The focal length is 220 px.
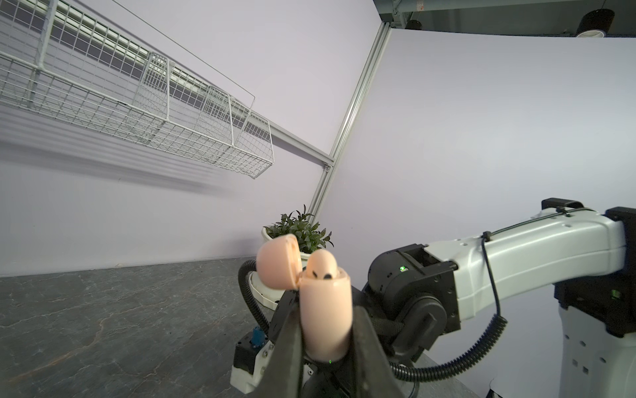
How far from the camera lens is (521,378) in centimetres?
57.6

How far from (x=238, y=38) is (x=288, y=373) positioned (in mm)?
596

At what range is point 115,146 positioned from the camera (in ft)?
1.397

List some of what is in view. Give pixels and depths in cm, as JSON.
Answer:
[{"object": "pale pink charging case", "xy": [325, 309], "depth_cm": 7.6}]

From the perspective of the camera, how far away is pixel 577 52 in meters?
0.613

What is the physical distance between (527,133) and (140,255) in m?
1.061

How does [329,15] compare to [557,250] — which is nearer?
[557,250]

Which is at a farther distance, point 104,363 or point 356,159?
point 356,159

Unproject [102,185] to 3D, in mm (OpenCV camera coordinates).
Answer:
(-421, -19, 428)

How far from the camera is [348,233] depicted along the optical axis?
0.879m

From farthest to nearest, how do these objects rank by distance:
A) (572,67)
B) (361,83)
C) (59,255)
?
(361,83)
(572,67)
(59,255)

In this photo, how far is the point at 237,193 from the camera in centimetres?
66.1

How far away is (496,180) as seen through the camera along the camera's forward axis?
665 mm

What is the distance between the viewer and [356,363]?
70 mm

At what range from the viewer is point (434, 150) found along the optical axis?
76.5cm

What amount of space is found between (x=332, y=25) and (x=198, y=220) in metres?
0.679

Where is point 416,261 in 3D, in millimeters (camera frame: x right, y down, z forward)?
(88, 56, 206)

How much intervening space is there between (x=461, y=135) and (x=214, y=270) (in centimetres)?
83.5
